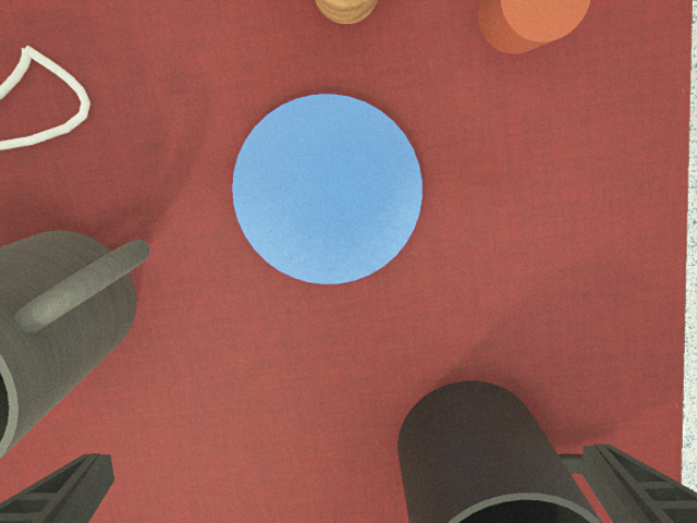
If I'm looking through this camera, how far away is the coaster at 327,189, in m? A rough figure will do.
0.26
If I'm looking through this camera, how far away is the mug at 71,338, in m? A rough figure will do.
0.21
If I'm looking through this camera, how far away is point 636,87, in m? A rough figure will do.
0.25
